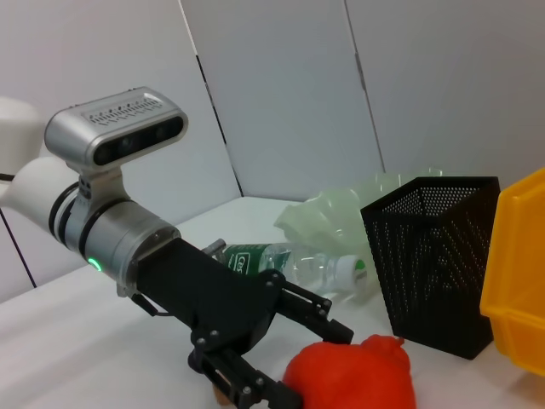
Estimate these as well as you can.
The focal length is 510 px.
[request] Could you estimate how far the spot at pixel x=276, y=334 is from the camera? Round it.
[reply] 19 in.
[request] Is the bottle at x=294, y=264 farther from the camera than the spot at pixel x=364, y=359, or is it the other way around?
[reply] The bottle at x=294, y=264.
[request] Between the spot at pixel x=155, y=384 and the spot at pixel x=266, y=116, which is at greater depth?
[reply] The spot at pixel x=266, y=116.
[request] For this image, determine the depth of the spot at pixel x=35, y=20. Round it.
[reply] 32 in.
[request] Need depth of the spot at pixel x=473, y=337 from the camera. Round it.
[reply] 14 in.
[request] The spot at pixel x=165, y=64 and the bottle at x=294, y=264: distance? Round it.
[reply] 22 in.
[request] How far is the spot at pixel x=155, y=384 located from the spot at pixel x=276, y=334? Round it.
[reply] 5 in.
